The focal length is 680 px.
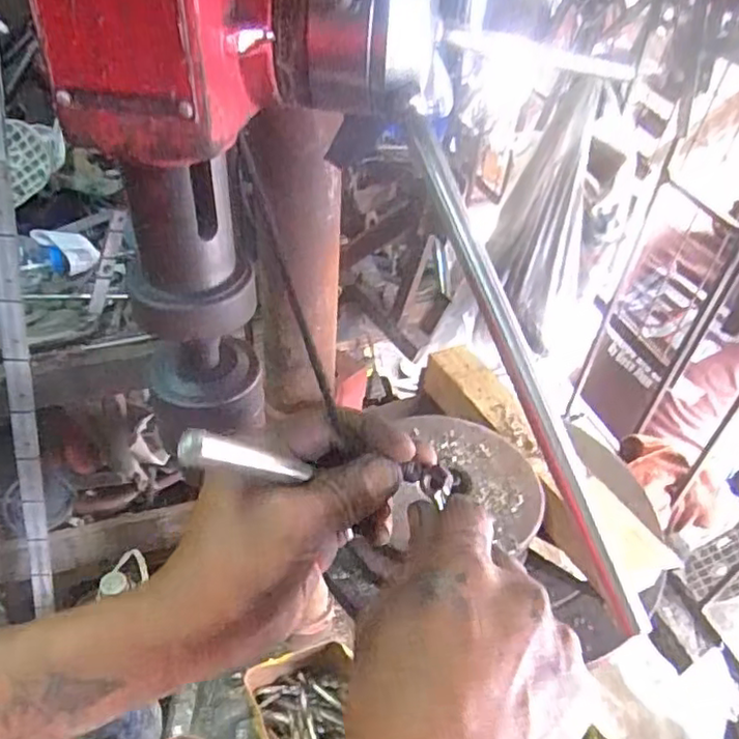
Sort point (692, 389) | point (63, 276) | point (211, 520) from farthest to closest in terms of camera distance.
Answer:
1. point (692, 389)
2. point (63, 276)
3. point (211, 520)

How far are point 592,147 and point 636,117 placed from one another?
25.0cm

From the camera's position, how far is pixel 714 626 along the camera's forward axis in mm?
940

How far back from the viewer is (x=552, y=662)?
0.225 meters

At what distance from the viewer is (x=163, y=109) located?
0.700 ft

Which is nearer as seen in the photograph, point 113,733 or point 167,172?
point 167,172

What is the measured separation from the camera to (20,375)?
2.304 ft

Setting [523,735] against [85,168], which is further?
[85,168]

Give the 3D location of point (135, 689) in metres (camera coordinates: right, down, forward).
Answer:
(-0.096, 0.131, 0.259)

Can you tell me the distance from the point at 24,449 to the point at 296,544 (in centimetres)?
62.1

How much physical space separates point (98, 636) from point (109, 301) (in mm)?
625

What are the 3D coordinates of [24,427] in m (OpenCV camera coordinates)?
(-0.391, 0.066, 0.737)

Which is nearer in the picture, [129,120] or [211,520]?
[129,120]

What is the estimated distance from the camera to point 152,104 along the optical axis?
21.3 cm

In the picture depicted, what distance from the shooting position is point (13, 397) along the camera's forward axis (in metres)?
0.712

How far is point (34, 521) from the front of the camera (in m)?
0.810

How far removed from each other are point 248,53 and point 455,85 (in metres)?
1.264

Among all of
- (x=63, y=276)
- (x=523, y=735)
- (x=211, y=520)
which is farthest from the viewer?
(x=63, y=276)

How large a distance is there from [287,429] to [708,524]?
3.315 feet

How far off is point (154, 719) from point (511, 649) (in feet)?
2.849

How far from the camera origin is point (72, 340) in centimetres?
75.4

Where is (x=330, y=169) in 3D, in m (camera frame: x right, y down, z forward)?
(-0.025, -0.121, 0.429)

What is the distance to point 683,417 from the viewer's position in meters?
1.350
